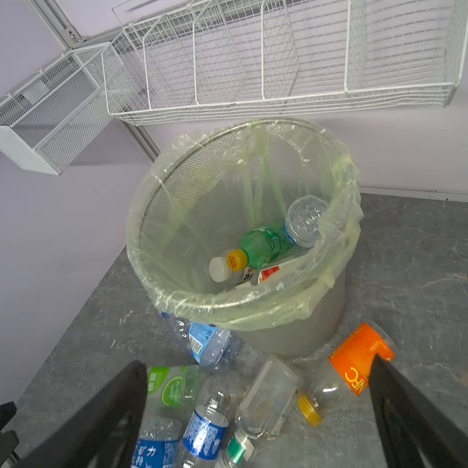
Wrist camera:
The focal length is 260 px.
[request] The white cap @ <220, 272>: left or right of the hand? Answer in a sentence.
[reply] With respect to the fingers, the white cap @ <220, 272> is located on the left.
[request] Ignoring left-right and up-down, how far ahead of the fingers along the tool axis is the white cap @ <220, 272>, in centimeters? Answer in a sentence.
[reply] The approach depth from the fingertips to the white cap @ <220, 272> is about 28.2 centimeters.
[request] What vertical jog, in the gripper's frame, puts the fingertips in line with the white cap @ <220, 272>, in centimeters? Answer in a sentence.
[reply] The gripper's vertical error to the white cap @ <220, 272>, expressed in its own frame, is 16.3 centimeters down.
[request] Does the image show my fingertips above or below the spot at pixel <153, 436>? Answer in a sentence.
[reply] The fingertips appear above the spot at pixel <153, 436> in the image.
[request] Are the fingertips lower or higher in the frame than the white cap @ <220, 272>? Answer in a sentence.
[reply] The fingertips are lower in the frame.
